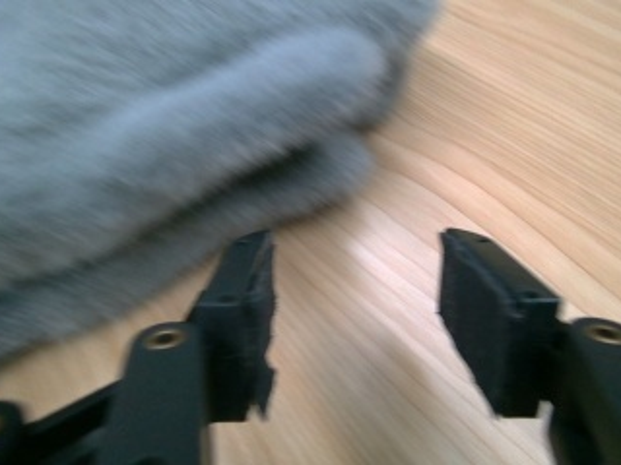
The depth of the spot at (x=47, y=285) is 13 cm.
Of the spot at (x=367, y=417) and the spot at (x=422, y=157), the one in front from the camera's view is the spot at (x=367, y=417).
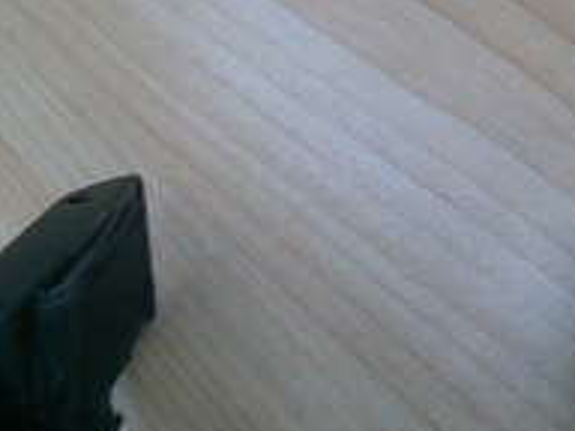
The depth of the spot at (x=82, y=166) is 12 cm.
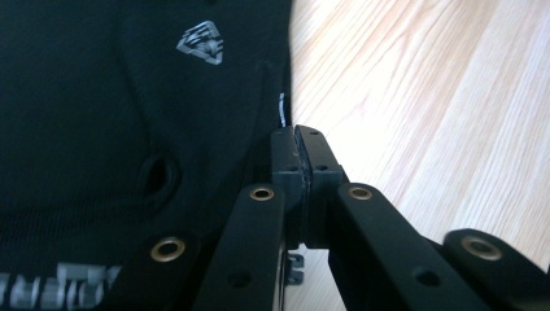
The depth of the spot at (x=498, y=83) is 16 cm.
